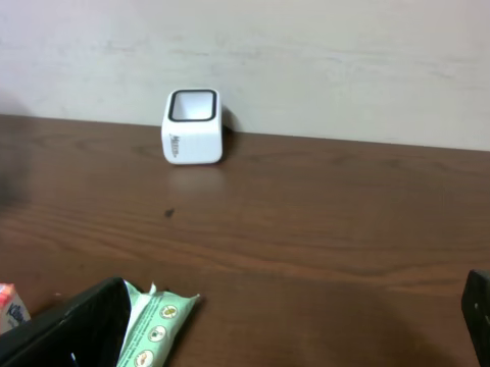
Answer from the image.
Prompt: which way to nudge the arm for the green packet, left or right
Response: Left.

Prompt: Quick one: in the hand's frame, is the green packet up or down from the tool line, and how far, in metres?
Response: Down 0.125 m.

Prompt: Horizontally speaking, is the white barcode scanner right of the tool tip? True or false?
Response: False.

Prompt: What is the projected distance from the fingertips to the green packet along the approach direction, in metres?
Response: ~0.117 m.

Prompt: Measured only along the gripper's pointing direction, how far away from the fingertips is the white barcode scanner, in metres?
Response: ~0.403 m.

